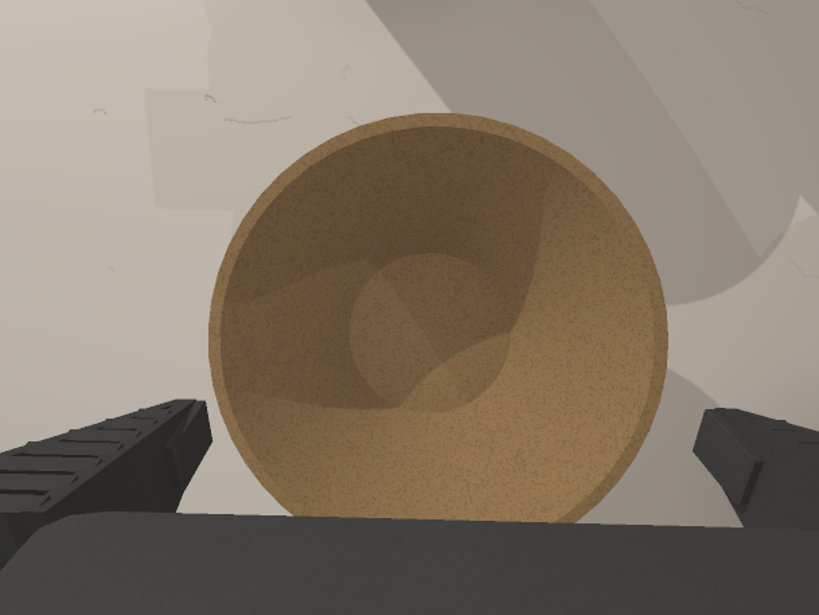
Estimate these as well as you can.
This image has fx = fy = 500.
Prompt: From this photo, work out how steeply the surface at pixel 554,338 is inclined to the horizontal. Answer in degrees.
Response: approx. 48°

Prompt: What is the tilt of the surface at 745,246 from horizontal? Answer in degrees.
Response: approx. 0°

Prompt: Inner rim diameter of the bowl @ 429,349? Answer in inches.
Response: approx. 5.2in

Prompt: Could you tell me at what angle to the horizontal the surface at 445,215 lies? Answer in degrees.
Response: approx. 48°

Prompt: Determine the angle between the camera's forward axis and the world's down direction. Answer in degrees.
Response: approx. 4°

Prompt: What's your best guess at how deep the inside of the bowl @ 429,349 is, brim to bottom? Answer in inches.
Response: approx. 1.6in

